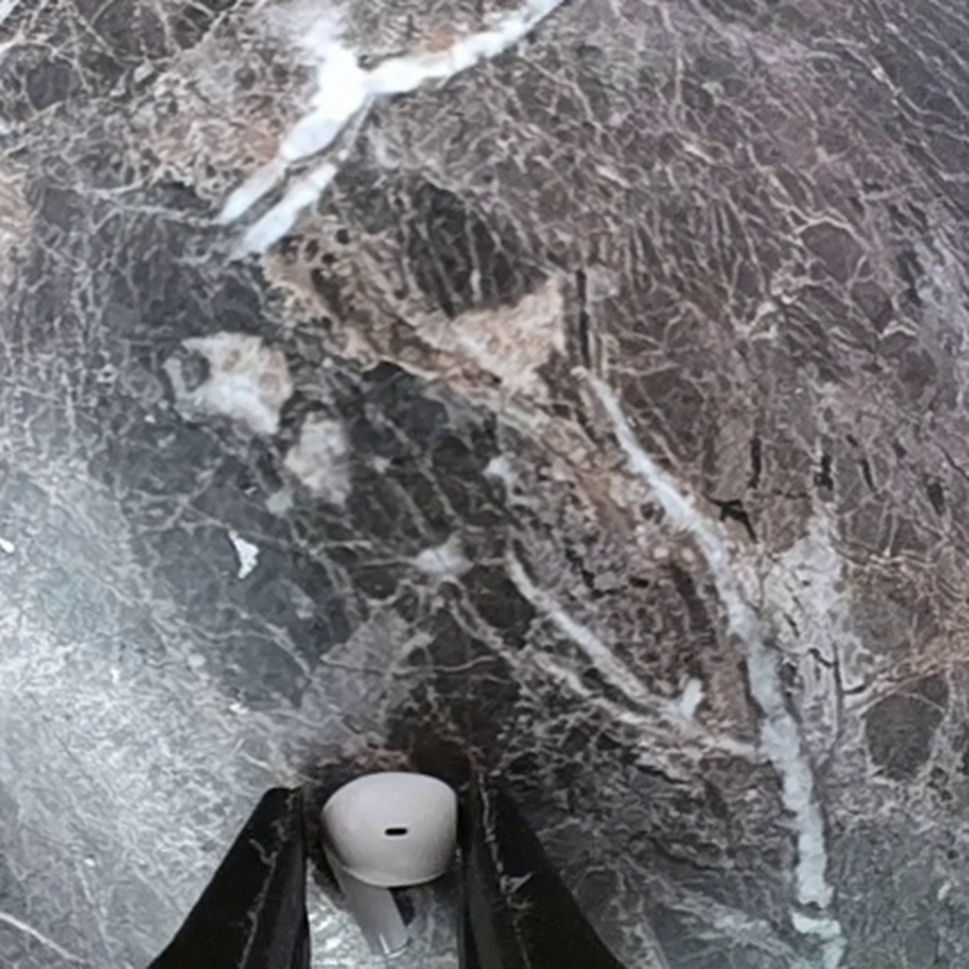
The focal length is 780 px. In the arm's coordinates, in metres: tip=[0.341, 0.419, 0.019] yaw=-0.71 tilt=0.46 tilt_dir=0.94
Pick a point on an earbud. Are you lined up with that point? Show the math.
Earbud: at (389, 823)
Spot straight below the gripper: (383, 821)
Error right in the image ≈ 0.001 m
Error up in the image ≈ 0.003 m
Image right, in the arm's axes = (cos(yaw), sin(yaw)) = (cos(-0.71), sin(-0.71)) = (0.758, -0.652)
Image up, in the arm's axes = (-sin(yaw), cos(yaw)) = (0.652, 0.758)
Move = error right × image right + error up × image up = 0.001 × (0.758, -0.652) + 0.003 × (0.652, 0.758) = (0.003, 0.002) m
New position = tip + move = (0.341, 0.419) + (0.003, 0.002) = (0.344, 0.421) m
Distance to move = √(0.003² + 0.002²) = 0.004 m
Lined up (within 0.02 m)? 0.004 < 0.02, so yes
